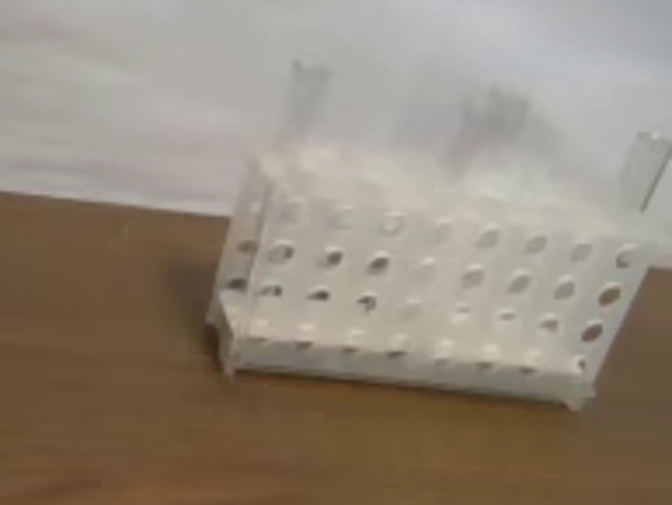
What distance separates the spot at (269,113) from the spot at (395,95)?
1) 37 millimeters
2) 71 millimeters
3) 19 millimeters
2
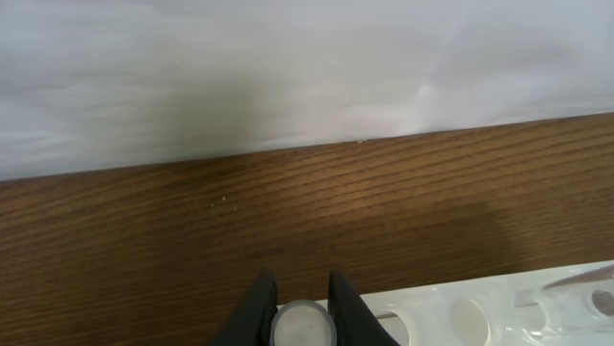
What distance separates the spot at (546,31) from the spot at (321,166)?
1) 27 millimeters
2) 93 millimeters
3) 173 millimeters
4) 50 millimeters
3
